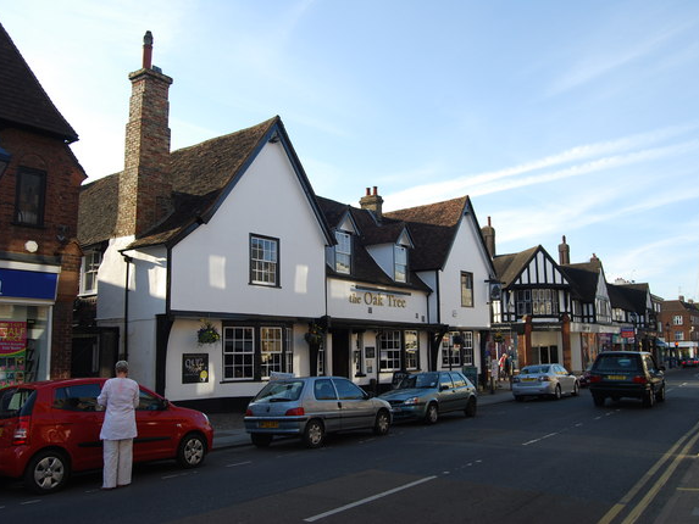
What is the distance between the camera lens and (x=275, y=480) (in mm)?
9520

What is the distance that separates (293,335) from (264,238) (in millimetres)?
3624

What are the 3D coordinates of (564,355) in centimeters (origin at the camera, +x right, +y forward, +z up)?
(1699, 4951, -738)

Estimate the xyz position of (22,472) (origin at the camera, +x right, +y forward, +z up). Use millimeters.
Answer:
(-4528, 8752, -2915)

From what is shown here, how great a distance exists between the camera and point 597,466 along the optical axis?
411 inches

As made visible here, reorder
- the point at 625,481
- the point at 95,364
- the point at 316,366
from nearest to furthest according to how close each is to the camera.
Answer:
the point at 625,481
the point at 95,364
the point at 316,366

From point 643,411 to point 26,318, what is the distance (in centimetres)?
1811

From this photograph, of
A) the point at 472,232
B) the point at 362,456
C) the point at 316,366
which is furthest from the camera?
the point at 472,232

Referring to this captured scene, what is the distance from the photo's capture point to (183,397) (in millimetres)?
17990

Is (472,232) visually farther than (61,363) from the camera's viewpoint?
Yes

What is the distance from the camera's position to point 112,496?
8.67m

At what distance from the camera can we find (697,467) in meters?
9.97

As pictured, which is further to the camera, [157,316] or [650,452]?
[157,316]

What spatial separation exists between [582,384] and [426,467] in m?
28.4

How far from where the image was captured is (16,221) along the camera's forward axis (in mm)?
14450

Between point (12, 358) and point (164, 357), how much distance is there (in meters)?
3.92

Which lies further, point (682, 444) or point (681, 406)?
point (681, 406)

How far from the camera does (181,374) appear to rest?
1797cm

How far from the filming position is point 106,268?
65.6 ft

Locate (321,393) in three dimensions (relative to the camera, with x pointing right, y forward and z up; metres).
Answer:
(-0.61, 13.69, -2.86)

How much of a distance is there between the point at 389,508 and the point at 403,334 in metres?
19.7

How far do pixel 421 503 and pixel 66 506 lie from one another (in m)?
4.53

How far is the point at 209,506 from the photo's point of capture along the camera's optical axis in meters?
7.84
